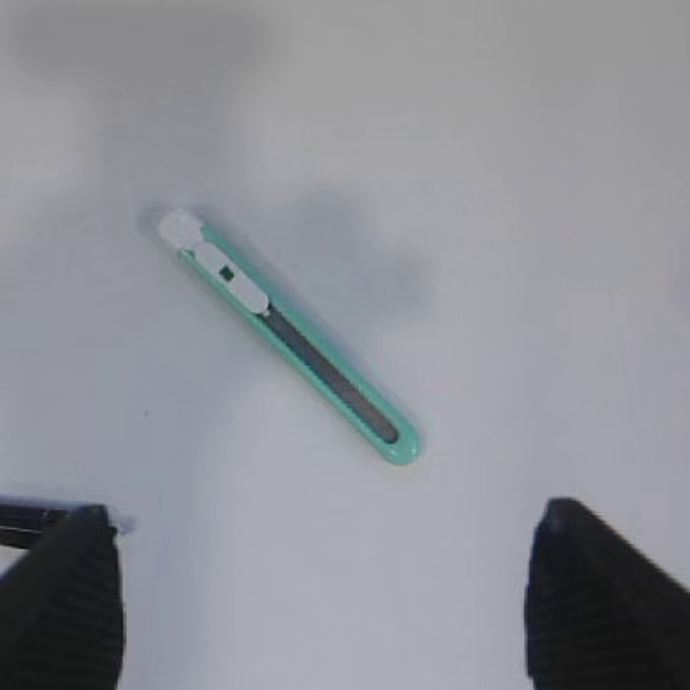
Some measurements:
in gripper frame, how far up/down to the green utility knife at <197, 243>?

Down: 2.6 cm

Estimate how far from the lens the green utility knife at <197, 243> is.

32.1 cm

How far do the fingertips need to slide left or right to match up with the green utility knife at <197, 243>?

Left: 4.2 cm

